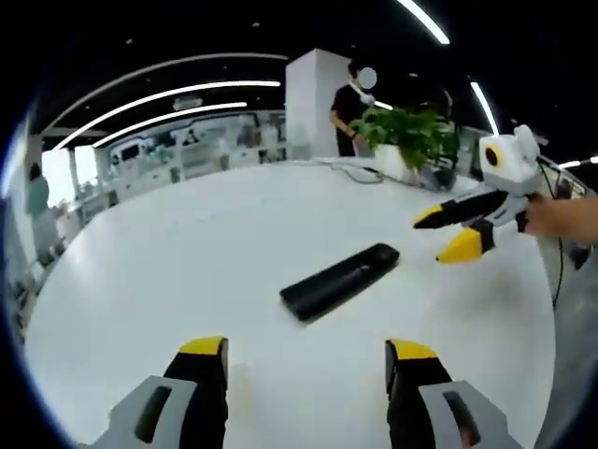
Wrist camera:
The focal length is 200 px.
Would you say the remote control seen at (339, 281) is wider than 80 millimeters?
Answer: no
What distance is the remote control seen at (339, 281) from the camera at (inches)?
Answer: 7.5 inches
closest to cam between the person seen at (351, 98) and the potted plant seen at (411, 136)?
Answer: the potted plant
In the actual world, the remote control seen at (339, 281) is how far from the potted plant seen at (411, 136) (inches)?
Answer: 22.7 inches
